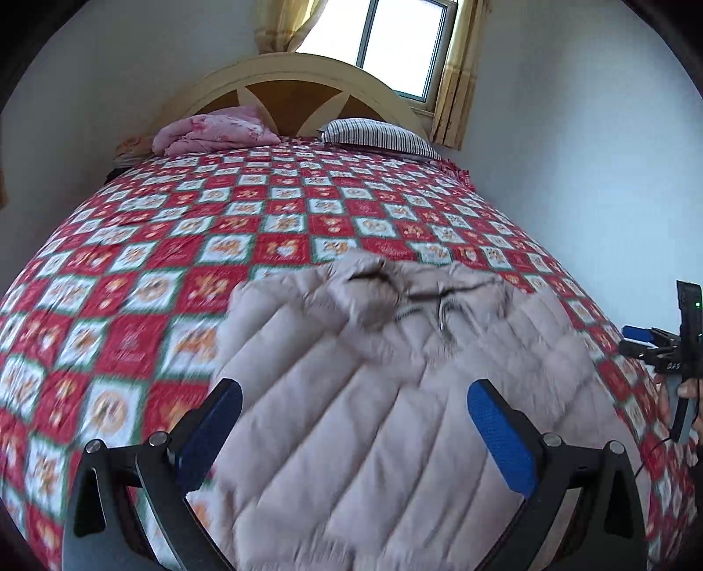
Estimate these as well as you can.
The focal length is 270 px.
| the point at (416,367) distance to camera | 261 millimeters |
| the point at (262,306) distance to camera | 255 millimeters |
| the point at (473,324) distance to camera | 308 millimeters |
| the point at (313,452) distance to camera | 177 millimeters |
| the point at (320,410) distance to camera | 200 millimeters |
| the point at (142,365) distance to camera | 224 millimeters |
